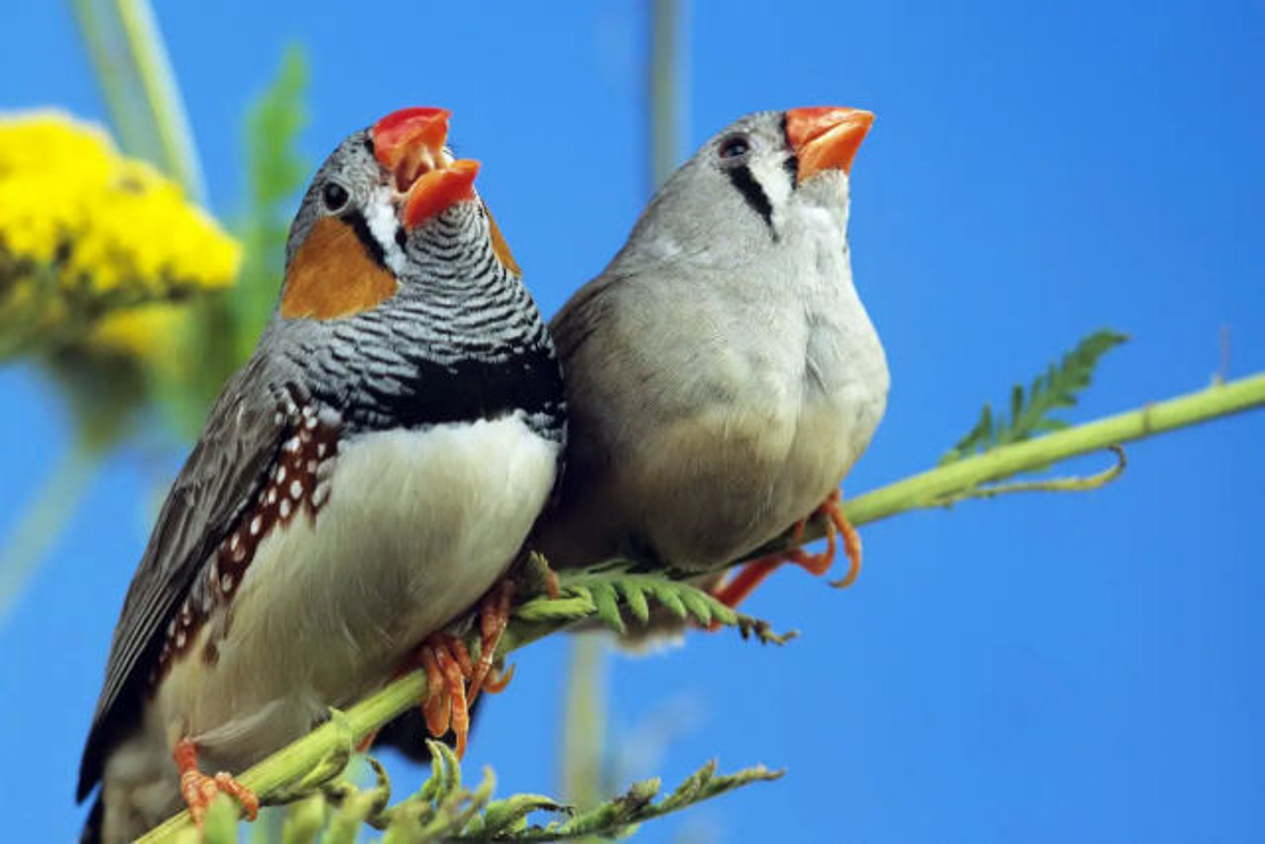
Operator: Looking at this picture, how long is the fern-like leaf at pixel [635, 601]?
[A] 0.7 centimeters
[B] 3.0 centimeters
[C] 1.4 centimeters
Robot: B
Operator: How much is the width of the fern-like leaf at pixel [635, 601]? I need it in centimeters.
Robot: 0.7 centimeters.
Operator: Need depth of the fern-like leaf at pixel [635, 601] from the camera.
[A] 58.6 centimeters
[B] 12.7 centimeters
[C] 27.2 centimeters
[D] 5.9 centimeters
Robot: C
